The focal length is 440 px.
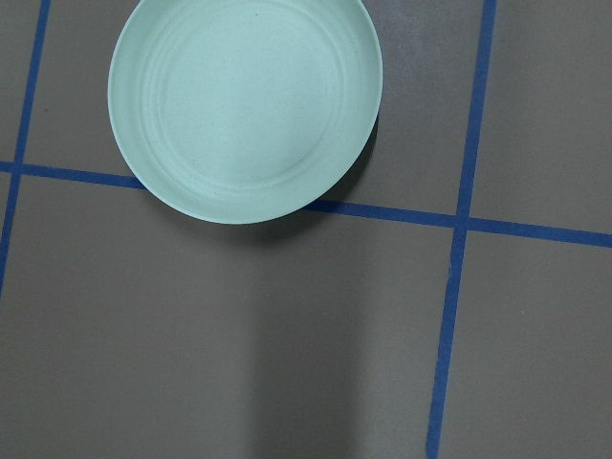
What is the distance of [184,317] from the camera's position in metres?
0.385

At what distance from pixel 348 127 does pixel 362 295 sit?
0.137 m

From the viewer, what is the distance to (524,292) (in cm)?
34.2

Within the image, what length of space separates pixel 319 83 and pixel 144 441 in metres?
0.344

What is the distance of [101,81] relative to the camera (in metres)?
0.408

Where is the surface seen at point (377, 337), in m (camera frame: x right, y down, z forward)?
(0.058, 0.089, 0.358)

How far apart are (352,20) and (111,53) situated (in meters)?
0.224

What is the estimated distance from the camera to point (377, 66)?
13.36 inches

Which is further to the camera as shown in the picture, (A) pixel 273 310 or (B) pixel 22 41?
(B) pixel 22 41

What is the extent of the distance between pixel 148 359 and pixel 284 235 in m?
0.163

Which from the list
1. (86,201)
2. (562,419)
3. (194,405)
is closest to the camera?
(562,419)

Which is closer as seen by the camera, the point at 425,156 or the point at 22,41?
the point at 425,156

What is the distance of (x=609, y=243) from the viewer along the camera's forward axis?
33.4 cm

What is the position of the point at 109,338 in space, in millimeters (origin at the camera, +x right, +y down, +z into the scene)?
(-176, 99, 395)

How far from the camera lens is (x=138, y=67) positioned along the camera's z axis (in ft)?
1.252

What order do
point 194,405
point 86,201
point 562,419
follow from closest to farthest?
point 562,419 < point 194,405 < point 86,201

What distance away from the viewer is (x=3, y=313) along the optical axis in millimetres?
413

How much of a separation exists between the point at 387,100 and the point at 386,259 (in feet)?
0.430

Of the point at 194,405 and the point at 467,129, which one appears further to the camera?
the point at 194,405

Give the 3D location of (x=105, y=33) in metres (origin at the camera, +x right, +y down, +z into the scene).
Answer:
(-0.187, -0.181, 0.410)

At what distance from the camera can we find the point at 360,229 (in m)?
0.364

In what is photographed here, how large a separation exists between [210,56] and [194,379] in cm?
28.0

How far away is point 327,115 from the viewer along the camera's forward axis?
1.202 ft
